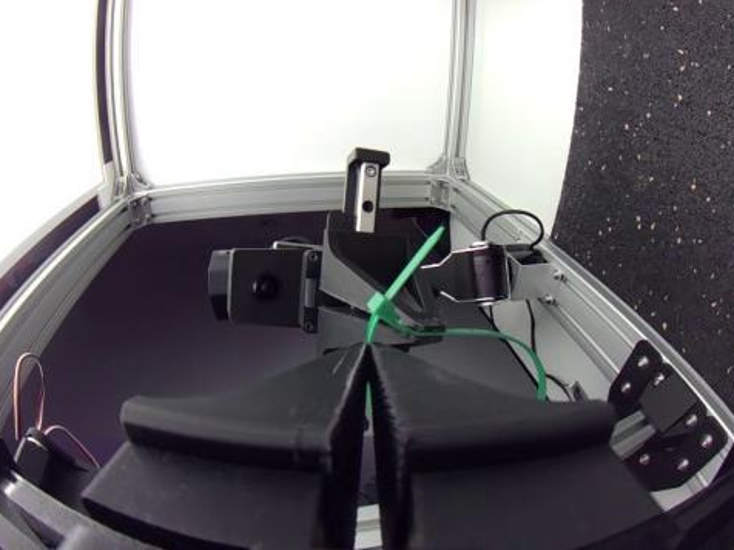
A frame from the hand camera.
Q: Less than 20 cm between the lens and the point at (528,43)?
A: No.
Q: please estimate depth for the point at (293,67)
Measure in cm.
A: 61.8 cm.
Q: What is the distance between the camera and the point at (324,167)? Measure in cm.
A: 74.5 cm.
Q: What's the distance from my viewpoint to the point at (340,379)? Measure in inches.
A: 2.7 in.
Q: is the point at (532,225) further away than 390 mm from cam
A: Yes.
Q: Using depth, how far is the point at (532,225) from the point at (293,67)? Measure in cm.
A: 55.5 cm.
